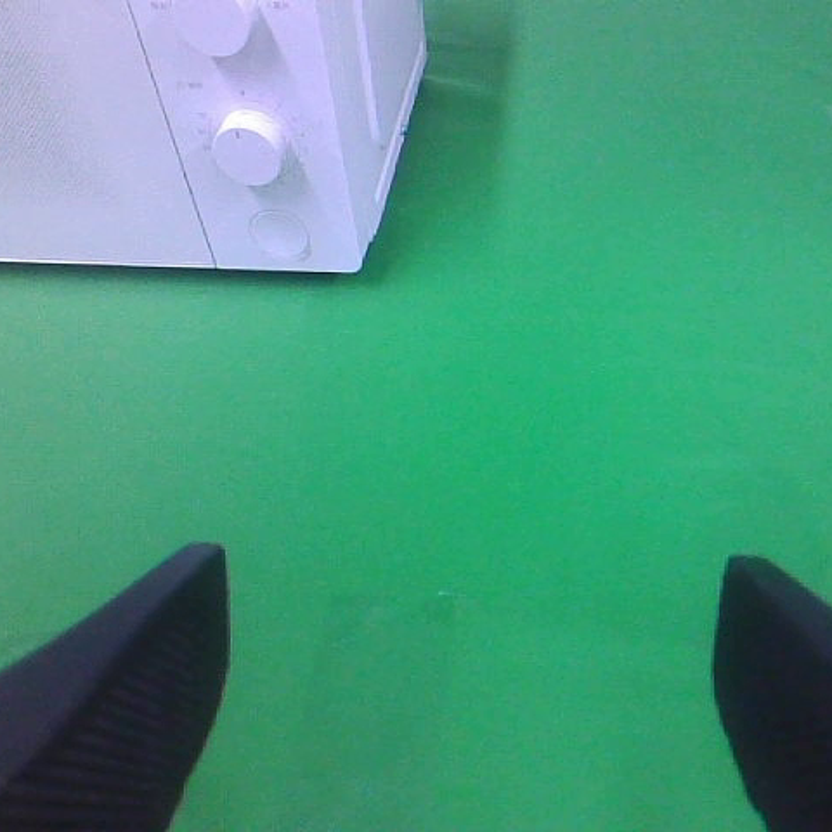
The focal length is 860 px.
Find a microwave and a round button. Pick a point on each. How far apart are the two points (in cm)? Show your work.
Microwave: at (205, 134), depth ≈ 46.5 cm
Round button: at (250, 146), depth ≈ 45.1 cm
Gap across the image ≈ 2.9 cm
Depth gap = 46.5 − 45.1 = 1.4 cm
Straight-line distance = √(gap across the image² + depth gap²) = √(2.9² + 1.4²) = 3.2 cm
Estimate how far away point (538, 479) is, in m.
0.435
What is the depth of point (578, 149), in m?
0.628
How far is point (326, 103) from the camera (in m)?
0.447
